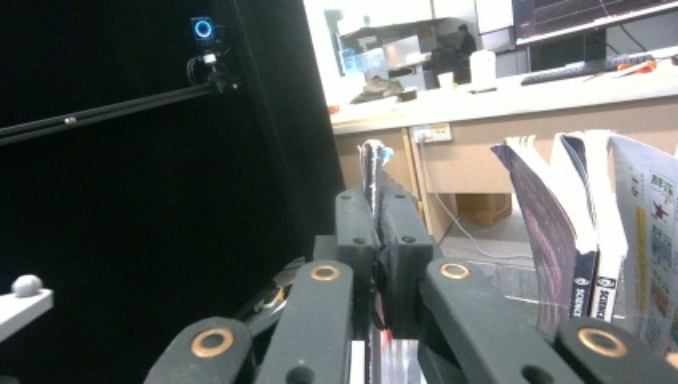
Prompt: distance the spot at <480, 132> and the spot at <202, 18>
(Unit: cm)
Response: Around 115.9cm.

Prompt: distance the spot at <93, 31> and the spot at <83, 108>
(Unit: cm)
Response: Around 23.6cm.

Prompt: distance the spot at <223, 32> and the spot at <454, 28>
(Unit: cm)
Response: Around 393.1cm.

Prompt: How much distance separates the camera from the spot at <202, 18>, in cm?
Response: Around 124.0cm.

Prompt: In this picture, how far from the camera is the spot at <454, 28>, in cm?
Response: Around 440.4cm.

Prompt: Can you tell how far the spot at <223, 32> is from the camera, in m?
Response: Around 1.310m.

